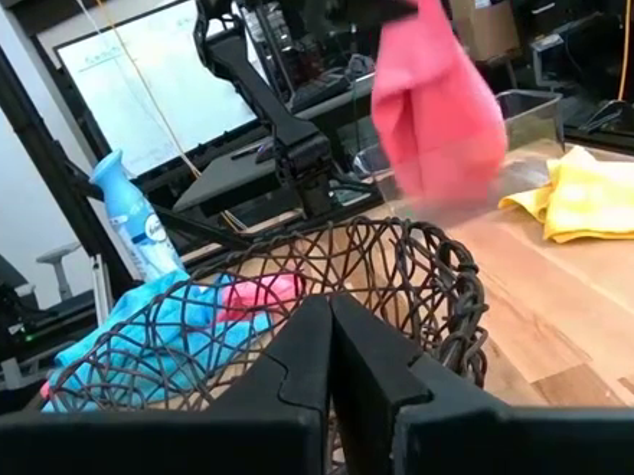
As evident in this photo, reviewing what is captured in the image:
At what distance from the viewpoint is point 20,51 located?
10.063 ft

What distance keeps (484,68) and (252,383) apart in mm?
2768

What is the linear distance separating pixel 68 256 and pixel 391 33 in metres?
2.633

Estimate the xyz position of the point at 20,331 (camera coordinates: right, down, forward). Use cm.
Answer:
(-55.9, 17.8, 83.9)

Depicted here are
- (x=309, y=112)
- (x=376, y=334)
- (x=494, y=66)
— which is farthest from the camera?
(x=494, y=66)

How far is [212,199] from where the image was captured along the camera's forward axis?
117.4 centimetres

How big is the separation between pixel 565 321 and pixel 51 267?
309.1cm

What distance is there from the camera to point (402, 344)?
0.079 metres

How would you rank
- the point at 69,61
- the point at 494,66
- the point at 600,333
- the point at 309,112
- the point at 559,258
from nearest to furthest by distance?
the point at 600,333
the point at 559,258
the point at 309,112
the point at 494,66
the point at 69,61

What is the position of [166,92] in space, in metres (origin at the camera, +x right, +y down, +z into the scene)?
(-1.116, -1.070, 3.369)

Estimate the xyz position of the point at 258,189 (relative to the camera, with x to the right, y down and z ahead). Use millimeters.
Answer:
(-151, -123, 1181)

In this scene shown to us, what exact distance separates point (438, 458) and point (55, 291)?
3.300m

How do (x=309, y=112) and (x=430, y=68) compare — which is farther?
(x=309, y=112)

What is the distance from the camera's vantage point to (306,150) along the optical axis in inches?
28.06

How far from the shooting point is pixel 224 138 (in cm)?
355.8

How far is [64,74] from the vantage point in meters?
3.178

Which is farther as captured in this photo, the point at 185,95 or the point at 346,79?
the point at 185,95

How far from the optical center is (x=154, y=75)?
3.324 meters

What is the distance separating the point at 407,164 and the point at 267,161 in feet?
2.342

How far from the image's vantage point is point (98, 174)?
2.010ft

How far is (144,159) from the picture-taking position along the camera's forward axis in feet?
11.231

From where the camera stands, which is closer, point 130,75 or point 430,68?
point 430,68

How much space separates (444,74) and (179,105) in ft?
10.501
